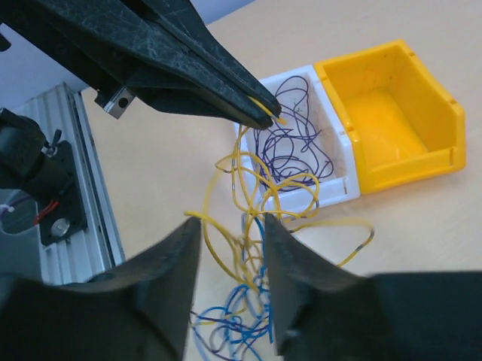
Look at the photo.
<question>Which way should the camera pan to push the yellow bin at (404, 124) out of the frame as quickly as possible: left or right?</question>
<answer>left</answer>
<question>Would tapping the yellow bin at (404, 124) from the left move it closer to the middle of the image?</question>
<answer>no</answer>
